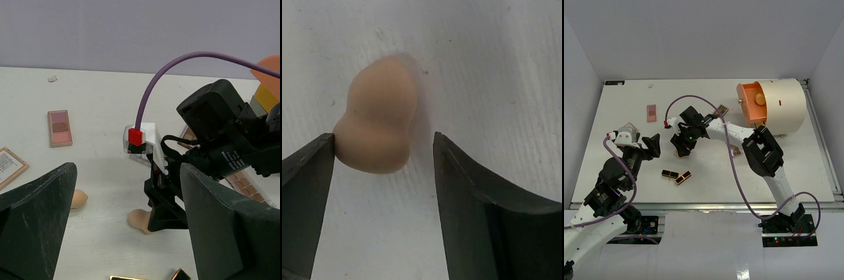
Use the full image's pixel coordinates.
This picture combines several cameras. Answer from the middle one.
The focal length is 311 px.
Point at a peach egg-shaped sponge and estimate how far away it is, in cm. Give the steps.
Location: (377, 120)
Opposite edges: (366, 171), (386, 57)
Span in the image = sqrt((386 - 366)^2 + (171 - 57)^2) = 116 px
Actual span: about 5.7 cm
Distance from the camera = focal length * actual span / span in the image = 311 * 5.7 / 116 = 15.3 cm
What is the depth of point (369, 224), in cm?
18.6
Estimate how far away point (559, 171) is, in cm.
15.2
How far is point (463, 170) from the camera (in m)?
0.096
